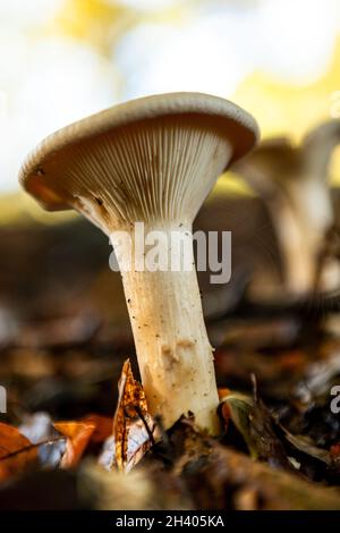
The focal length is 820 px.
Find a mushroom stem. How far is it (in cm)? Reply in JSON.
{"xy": [170, 330], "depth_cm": 23.6}
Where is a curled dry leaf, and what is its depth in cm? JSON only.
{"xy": [130, 421], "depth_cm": 22.9}
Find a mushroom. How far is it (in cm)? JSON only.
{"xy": [163, 199], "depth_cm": 24.0}
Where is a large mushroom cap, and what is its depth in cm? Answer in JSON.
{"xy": [112, 129], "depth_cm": 21.5}
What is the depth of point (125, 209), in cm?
23.7
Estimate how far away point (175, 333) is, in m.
0.236
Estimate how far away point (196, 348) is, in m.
0.237
